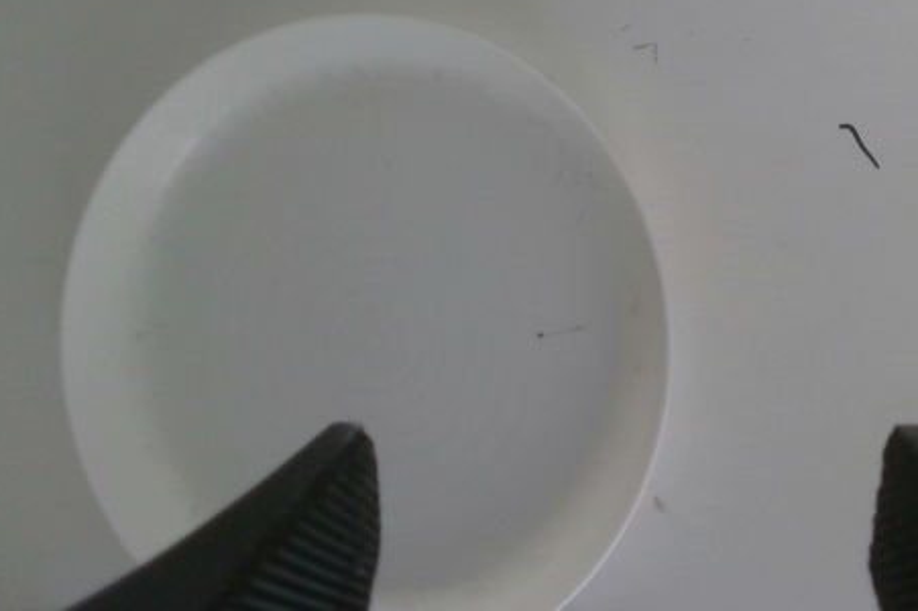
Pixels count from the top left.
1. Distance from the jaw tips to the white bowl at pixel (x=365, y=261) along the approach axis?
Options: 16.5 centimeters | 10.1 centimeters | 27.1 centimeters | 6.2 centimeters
16.5 centimeters
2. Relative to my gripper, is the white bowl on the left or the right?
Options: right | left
left
